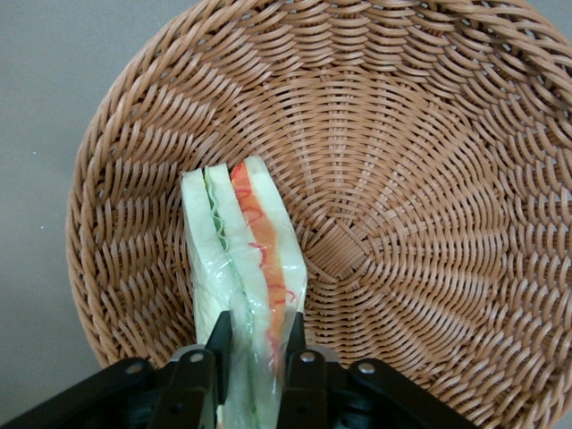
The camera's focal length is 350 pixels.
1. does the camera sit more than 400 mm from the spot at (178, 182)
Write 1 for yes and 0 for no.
0
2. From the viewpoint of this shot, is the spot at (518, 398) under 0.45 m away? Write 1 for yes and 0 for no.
1
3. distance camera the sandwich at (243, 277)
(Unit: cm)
15 cm
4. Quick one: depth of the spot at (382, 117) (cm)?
20 cm
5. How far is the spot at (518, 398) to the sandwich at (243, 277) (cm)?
18 cm
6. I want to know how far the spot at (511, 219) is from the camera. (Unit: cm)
21 cm
